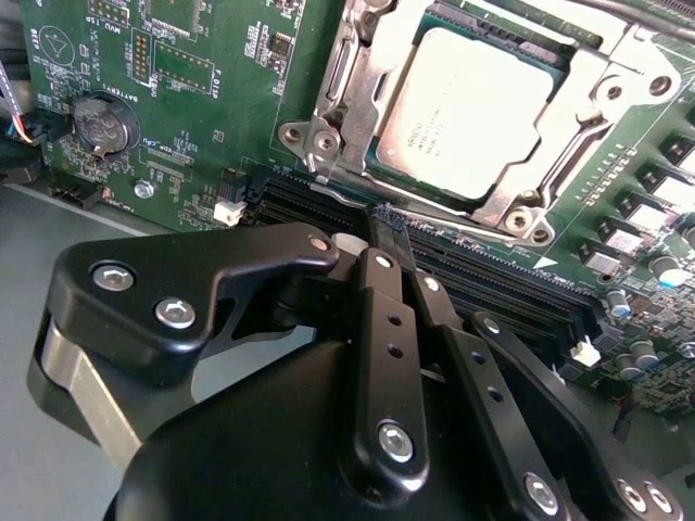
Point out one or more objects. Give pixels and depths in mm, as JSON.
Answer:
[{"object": "cpu", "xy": [472, 109], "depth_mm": 123}]

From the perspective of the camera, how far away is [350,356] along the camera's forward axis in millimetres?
86

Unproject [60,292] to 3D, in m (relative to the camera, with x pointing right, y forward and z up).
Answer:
(-0.046, 0.069, -0.006)

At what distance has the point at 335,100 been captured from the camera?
131 millimetres

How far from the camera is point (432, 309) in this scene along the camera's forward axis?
0.11 meters

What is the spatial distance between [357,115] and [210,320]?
0.08 meters

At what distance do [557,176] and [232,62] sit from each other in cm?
10.9

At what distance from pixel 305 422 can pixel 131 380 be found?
29 millimetres

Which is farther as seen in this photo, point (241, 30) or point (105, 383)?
point (241, 30)

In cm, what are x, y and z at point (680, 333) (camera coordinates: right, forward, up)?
(13.3, 16.9, -3.0)

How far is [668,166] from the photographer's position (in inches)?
5.06

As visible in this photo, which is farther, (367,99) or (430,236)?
(430,236)

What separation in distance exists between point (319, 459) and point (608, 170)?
0.414 feet

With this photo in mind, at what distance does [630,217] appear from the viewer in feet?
0.45

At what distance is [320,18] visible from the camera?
124 millimetres

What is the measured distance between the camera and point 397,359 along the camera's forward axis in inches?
3.20

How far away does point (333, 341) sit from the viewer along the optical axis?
0.09 meters

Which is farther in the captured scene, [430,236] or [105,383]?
[430,236]
